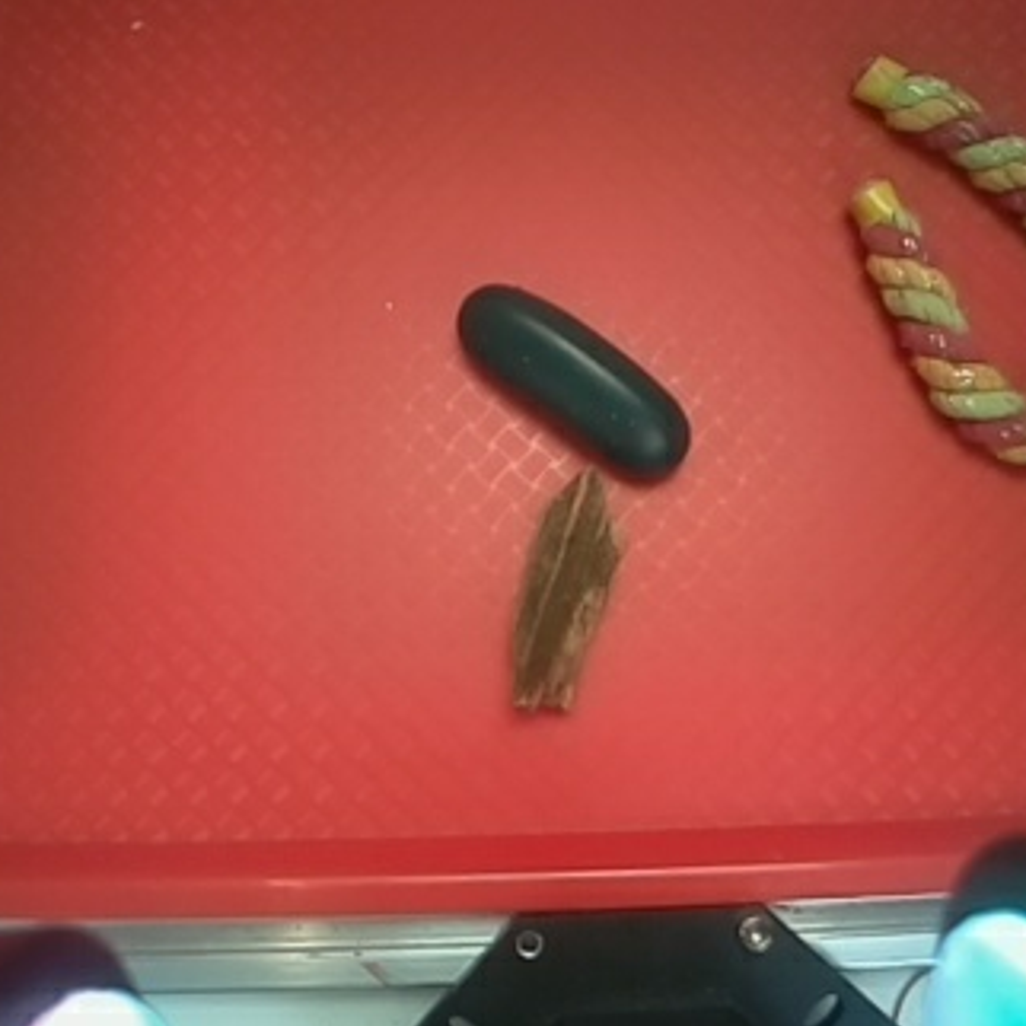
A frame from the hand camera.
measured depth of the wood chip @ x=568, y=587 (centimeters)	28.2
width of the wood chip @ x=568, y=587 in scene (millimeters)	24
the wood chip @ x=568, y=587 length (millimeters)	68
